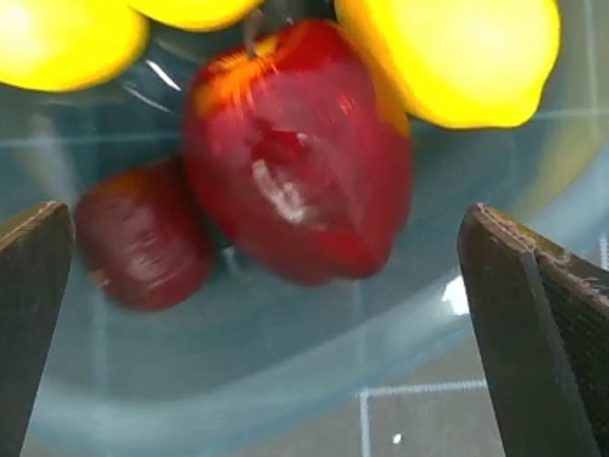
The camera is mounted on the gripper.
The left/right displacement of the dark red apple @ 298,149 relative to the tool tip is 1.0 centimeters to the right.
The along-axis distance from the fingertips to the smaller dark red fruit @ 140,237 works out to 3.8 centimeters.
The TCP must translate sideways to align with the smaller dark red fruit @ 140,237, by 4.1 centimeters to the left.
The camera sees the dark red apple @ 298,149 at a depth of 20.9 centimeters.
